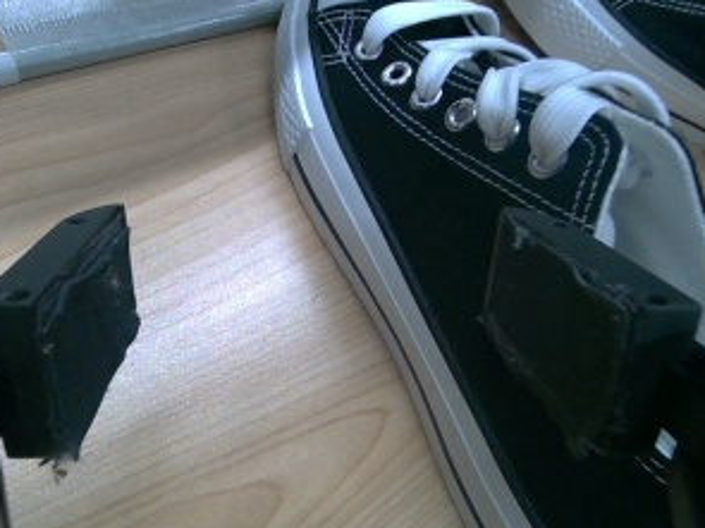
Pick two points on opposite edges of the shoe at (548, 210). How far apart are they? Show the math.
Physical span ≈ 9.2 cm
Endpoints: (364, 304), (680, 144)
Span in the image = √((680 - 364)² + (304 - 144)²) = 354 px
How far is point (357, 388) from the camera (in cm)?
16.2
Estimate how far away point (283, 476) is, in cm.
14.5
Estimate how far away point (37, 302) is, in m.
0.072
